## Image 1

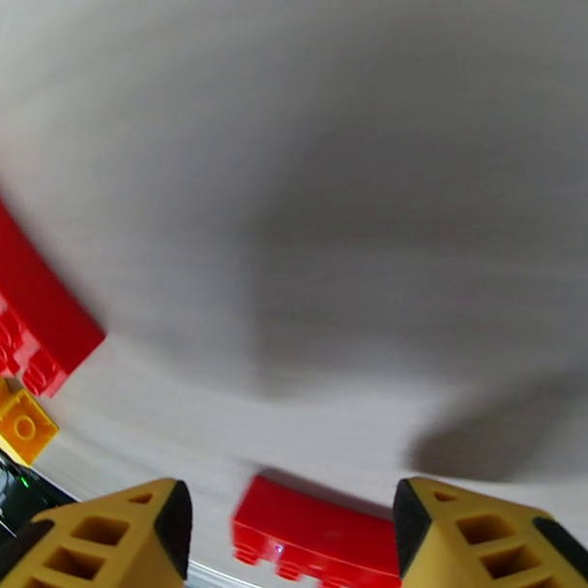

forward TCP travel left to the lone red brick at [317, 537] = 0.006 metres.
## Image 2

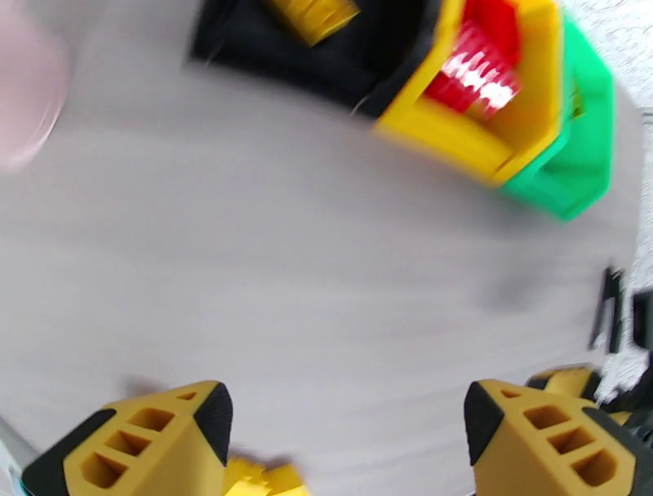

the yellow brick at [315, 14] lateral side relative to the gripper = Left.
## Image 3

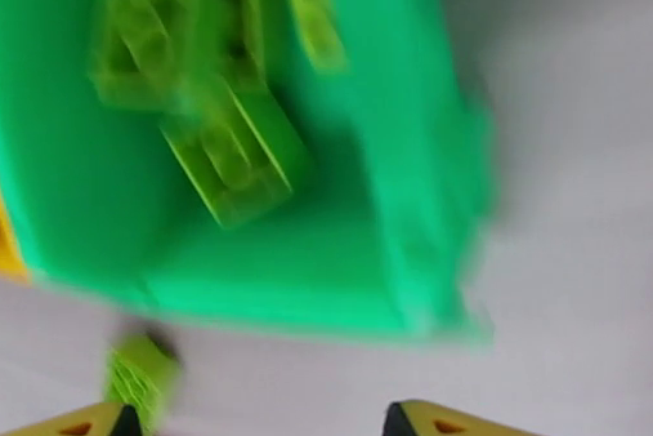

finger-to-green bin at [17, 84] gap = 0.112 metres.
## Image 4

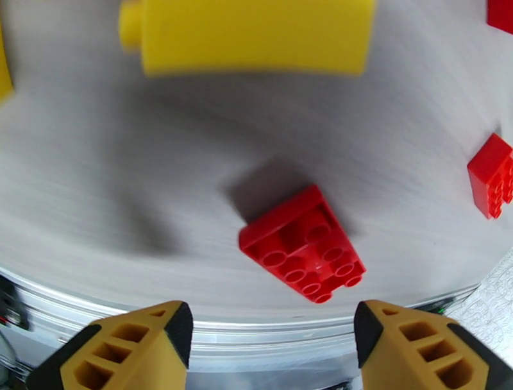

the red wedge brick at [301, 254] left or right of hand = Right.
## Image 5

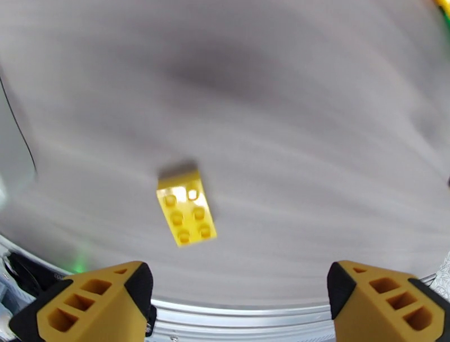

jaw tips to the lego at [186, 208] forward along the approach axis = 0.068 metres.
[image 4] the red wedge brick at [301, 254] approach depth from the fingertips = 0.018 metres.
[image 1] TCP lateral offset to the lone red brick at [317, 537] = 0.004 metres to the right.
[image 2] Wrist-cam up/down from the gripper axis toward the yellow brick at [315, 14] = Up.
